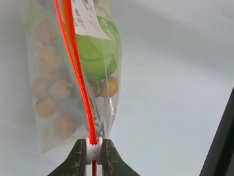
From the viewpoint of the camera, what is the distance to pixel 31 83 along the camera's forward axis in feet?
1.233

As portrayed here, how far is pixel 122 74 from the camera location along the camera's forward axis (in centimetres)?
40.5

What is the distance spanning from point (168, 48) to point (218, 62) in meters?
0.086

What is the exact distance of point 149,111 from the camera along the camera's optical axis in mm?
392

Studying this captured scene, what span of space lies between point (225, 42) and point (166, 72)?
118 mm

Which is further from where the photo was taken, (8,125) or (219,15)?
(219,15)

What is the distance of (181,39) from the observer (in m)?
0.438

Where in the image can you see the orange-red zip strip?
[71, 41]

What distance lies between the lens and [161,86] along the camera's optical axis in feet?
1.336

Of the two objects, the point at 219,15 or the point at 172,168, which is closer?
the point at 172,168

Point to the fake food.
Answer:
(97, 60)

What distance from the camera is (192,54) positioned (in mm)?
432

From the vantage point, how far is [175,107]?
1.312ft

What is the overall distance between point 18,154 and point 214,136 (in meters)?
0.291

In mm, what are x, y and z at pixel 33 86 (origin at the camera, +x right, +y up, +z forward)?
(-122, 3, 369)

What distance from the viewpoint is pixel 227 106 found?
41.7cm

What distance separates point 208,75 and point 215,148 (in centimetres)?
11.7

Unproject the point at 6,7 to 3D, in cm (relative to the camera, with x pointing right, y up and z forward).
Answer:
(-17.8, 12.9, 41.3)
